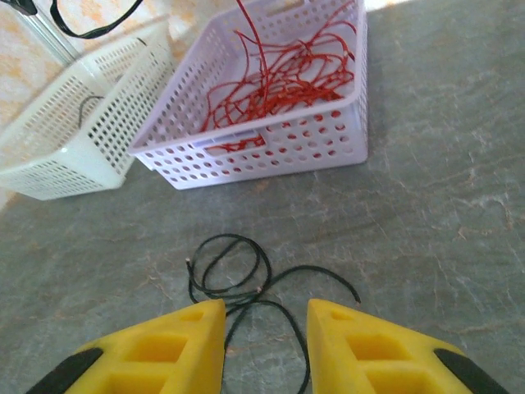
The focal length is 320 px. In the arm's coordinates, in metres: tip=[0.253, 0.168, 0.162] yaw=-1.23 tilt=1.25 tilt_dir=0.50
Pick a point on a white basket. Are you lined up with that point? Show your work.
White basket: at (52, 159)
Where the gripper would land if lowered vertically: below the picture
Gap right in the picture ~ -0.299 m
Gap up in the picture ~ 0.255 m
Picture right, in the arm's axes = (cos(yaw), sin(yaw)) = (cos(-1.23), sin(-1.23)) = (0.334, -0.942)
Picture up, in the arm's axes = (-sin(yaw), cos(yaw)) = (0.942, 0.334)
Move = gap right * picture right + gap up * picture up = -0.299 * (0.334, -0.942) + 0.255 * (0.942, 0.334) = (0.140, 0.367) m
New position = tip + move = (0.253, 0.168) + (0.140, 0.367) = (0.393, 0.535) m
Distance to move = sqrt(0.140**2 + 0.367**2) = 0.393 m
Lined up (within 0.02 m)? 0.393 >= 0.02, so no
